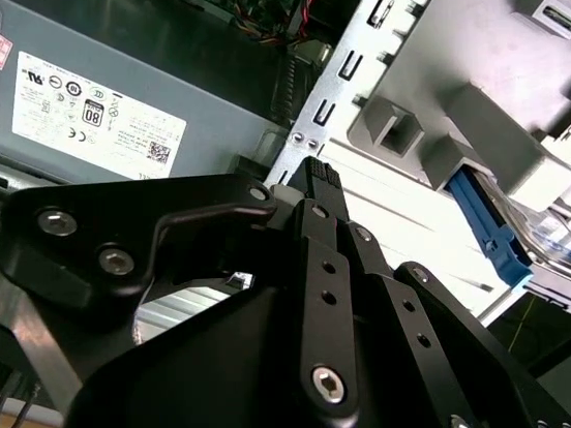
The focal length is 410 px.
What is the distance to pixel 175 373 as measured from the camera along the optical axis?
0.063 m

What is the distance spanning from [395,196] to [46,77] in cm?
30.8

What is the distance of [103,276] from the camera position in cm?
6.8

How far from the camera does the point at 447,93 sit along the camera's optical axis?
1.099ft

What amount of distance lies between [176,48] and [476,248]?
0.362 metres

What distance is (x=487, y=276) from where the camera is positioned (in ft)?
1.483

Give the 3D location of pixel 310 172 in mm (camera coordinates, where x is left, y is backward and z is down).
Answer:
(-9, -151, -15)

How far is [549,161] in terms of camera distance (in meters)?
0.213

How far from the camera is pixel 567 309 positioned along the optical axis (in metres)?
0.260

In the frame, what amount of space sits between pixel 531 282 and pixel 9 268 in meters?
0.269

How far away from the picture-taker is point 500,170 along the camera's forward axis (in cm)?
24.3

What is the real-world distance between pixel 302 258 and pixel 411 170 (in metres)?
0.308

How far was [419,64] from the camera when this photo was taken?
1.062ft

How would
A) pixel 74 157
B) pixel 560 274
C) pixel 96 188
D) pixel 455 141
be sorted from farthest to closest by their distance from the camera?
pixel 455 141 > pixel 560 274 > pixel 74 157 > pixel 96 188

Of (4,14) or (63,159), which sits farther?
(63,159)

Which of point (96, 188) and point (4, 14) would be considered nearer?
point (96, 188)

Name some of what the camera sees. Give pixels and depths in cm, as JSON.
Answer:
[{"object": "disk", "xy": [483, 221], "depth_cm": 28.4}]

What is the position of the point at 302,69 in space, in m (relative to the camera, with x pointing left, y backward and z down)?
(-0.012, -0.295, -0.105)
